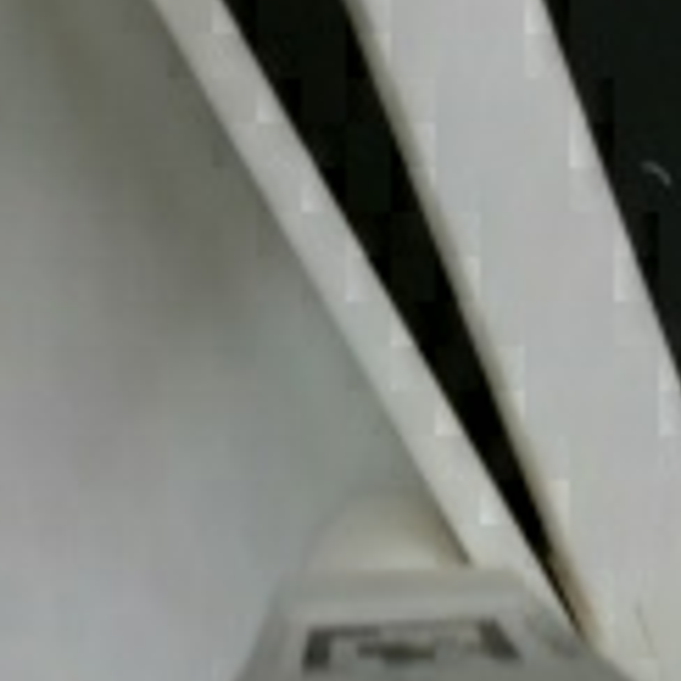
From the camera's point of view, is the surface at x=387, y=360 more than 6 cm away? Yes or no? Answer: Yes.
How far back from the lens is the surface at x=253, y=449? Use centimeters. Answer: The camera is 15 cm from the surface at x=253, y=449.
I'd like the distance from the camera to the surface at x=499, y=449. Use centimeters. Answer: Roughly 13 cm from the viewpoint.
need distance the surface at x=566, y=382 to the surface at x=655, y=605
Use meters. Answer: I get 0.02 m.
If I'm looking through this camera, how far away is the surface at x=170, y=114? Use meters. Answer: 0.14 m, roughly.
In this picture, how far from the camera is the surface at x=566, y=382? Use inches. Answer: I'd estimate 5 in.
